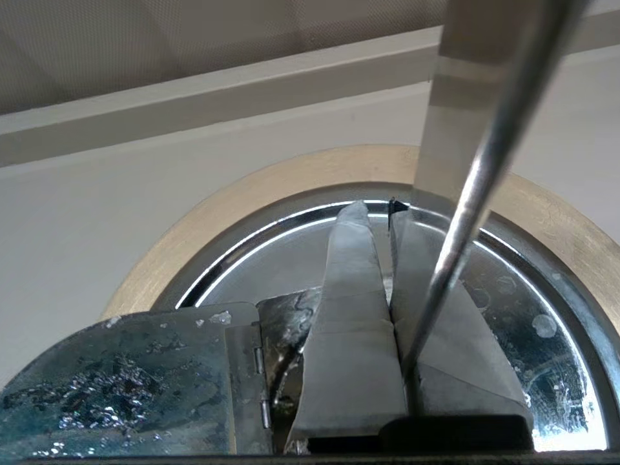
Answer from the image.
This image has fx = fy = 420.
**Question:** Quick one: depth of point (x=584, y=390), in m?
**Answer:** around 0.176 m

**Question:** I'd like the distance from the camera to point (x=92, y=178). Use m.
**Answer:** around 0.276 m

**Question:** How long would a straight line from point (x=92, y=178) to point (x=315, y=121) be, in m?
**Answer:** around 0.146 m

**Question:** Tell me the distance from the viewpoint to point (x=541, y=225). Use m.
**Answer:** around 0.201 m

